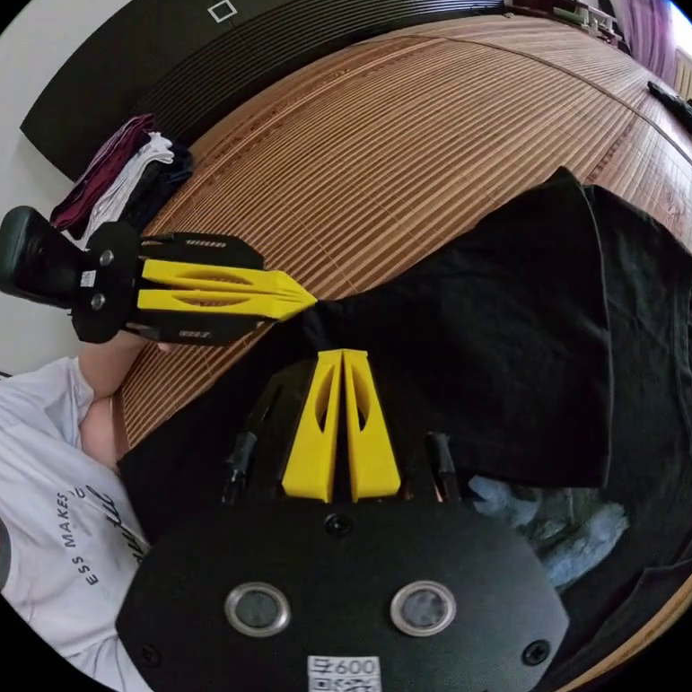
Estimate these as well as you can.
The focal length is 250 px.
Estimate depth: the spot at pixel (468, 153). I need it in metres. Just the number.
0.27
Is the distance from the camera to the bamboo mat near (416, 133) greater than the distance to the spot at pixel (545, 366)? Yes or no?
Yes
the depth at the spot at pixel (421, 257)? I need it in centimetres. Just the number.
26
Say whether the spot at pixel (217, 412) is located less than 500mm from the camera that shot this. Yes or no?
Yes
